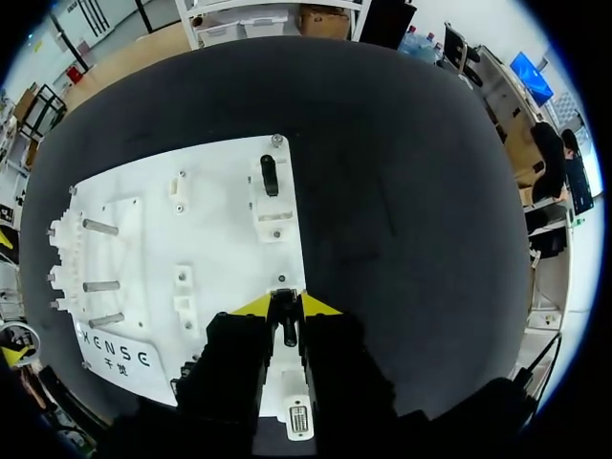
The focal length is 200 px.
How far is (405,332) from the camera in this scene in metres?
0.14

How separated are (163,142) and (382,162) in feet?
0.73

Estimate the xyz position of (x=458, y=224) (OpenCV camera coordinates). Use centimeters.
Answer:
(17.9, 0.1, 16.7)

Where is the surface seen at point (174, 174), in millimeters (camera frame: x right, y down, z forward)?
(-108, -44, 156)

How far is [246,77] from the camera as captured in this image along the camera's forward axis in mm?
189

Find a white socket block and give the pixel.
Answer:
[294, 405]

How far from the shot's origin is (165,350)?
0.12 metres

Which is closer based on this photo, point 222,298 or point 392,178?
point 222,298

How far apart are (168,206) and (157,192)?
0.02 meters

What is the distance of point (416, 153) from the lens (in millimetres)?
181

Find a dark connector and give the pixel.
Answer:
[288, 331]

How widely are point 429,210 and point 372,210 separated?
2.65 inches

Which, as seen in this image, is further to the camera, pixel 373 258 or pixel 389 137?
pixel 389 137

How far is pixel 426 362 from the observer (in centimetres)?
13.6

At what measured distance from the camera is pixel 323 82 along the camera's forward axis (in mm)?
193

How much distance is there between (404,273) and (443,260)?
0.168 ft

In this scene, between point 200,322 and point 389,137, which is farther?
point 389,137

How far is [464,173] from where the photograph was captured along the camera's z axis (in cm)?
18.3

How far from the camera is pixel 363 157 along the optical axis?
174 mm
